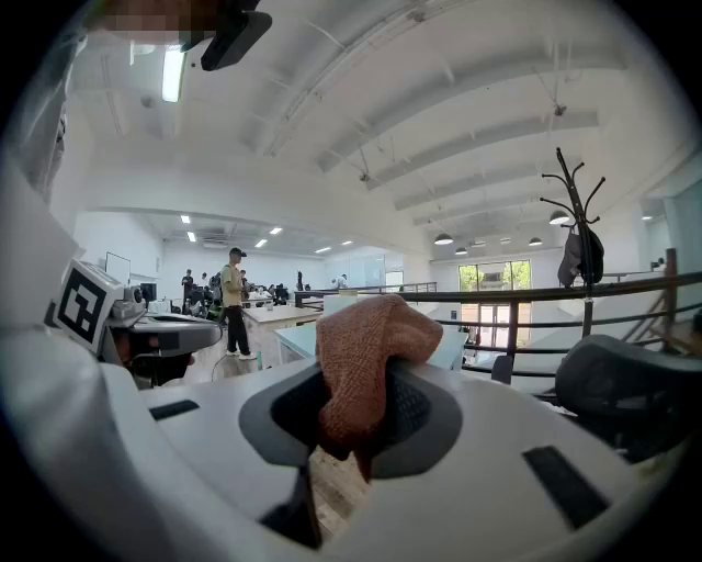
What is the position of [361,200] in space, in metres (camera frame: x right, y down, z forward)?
(0.183, -2.075, 4.325)

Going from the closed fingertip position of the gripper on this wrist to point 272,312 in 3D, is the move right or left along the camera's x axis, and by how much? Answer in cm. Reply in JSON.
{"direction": "left", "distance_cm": 115.2}

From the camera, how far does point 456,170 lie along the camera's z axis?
10.974 ft

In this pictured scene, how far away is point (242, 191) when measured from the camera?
2.313 metres

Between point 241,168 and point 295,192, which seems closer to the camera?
point 241,168

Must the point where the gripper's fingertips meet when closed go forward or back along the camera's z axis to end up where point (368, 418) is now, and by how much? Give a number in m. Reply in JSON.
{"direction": "back", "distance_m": 0.037}

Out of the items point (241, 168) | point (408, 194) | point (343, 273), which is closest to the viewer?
point (241, 168)

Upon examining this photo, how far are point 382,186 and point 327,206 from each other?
1818mm

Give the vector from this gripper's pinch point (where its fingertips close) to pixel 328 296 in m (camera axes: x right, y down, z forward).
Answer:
(-0.230, 0.137, 1.373)

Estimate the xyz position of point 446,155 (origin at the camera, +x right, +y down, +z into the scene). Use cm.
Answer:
(194.7, -254.9, 278.9)

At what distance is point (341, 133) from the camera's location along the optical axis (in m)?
2.445

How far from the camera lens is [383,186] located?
4.272 m

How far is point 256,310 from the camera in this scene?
7.692 feet

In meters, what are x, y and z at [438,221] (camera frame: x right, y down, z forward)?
(3.013, -1.977, 5.481)

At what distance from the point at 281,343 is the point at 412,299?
1.141m

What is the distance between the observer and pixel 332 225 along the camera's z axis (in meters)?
3.666

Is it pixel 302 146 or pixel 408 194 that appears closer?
pixel 302 146

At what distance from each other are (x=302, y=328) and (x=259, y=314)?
105.2cm

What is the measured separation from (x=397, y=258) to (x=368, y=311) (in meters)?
6.670

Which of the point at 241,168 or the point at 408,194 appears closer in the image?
the point at 241,168

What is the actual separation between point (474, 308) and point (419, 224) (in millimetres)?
4147

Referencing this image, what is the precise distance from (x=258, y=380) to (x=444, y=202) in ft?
19.488

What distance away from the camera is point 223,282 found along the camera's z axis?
2.241 meters

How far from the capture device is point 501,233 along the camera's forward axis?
193.67 inches

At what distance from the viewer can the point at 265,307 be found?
255.2 cm

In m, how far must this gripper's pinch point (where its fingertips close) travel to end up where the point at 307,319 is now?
1.964

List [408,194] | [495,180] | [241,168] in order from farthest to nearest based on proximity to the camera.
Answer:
[408,194] > [495,180] > [241,168]
